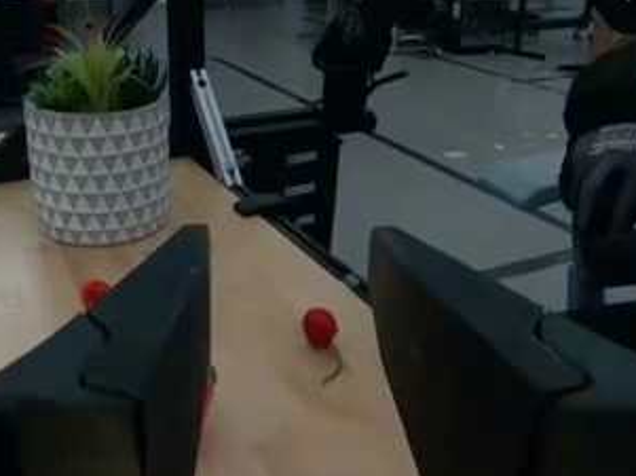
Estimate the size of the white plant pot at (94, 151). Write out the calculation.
Actual size ≈ 12.7 cm
Opposite edges: (30, 174), (169, 170)
Size in pixels = sqrt((169 - 30)^2 + (174 - 170)^2) = 139 px
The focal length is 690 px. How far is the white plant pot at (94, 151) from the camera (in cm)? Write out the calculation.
Depth = focal length * actual size / size in pixels = 690 * 12.7 / 139 = 63.0 cm
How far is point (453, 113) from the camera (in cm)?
389.4
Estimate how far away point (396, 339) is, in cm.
9.3
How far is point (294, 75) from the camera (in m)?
3.895
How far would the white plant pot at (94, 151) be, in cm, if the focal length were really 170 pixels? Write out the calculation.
Depth = focal length * actual size / size in pixels = 170 * 12.7 / 139 = 15.5 cm
